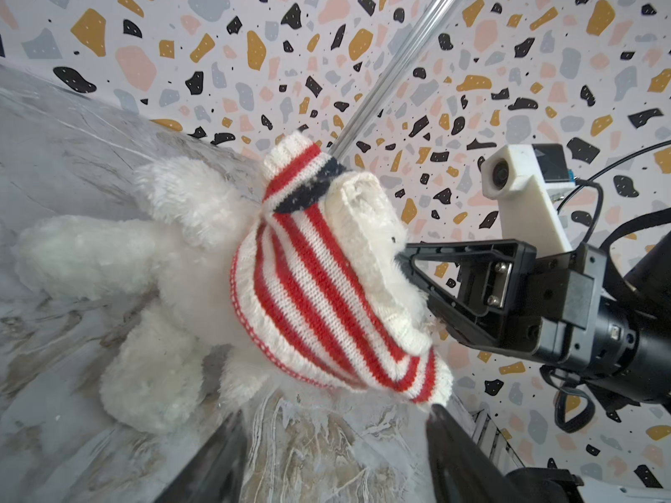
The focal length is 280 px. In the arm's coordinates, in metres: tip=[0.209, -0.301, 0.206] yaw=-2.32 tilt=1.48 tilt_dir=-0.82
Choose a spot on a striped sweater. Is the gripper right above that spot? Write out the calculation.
Striped sweater: pixel (334, 330)
Where the gripper would land: below the image
Gap right in the image ≈ 0.008 m
Gap up in the image ≈ 0.054 m
Image right, in the arm's axes = (cos(yaw), sin(yaw)) = (cos(-2.32), sin(-2.32)) = (-0.681, -0.732)
Image up, in the arm's axes = (-sin(yaw), cos(yaw)) = (0.732, -0.681)
Move = gap right × image right + gap up × image up = 0.008 × (-0.681, -0.732) + 0.054 × (0.732, -0.681) = (0.034, -0.043) m
New position = tip + move = (0.209, -0.301) + (0.034, -0.043) = (0.243, -0.344) m
Length of the move = √(0.034² + (-0.043)²) = 0.055 m
Lined up (within 0.02 m)? 0.055 ≥ 0.02, so no
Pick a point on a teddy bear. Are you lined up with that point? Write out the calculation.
Teddy bear: pixel (278, 278)
Where the gripper would land: below the image
Gap right in the image ≈ -0.026 m
Gap up in the image ≈ 0.071 m
Image right, in the arm's axes = (cos(yaw), sin(yaw)) = (cos(-2.32), sin(-2.32)) = (-0.681, -0.732)
Image up, in the arm's axes = (-sin(yaw), cos(yaw)) = (0.732, -0.681)
Move = gap right × image right + gap up × image up = -0.026 × (-0.681, -0.732) + 0.071 × (0.732, -0.681) = (0.070, -0.029) m
New position = tip + move = (0.209, -0.301) + (0.070, -0.029) = (0.279, -0.330) m
Length of the move = √(0.070² + (-0.029)²) = 0.076 m
Lined up (within 0.02 m)? 0.076 ≥ 0.02, so no
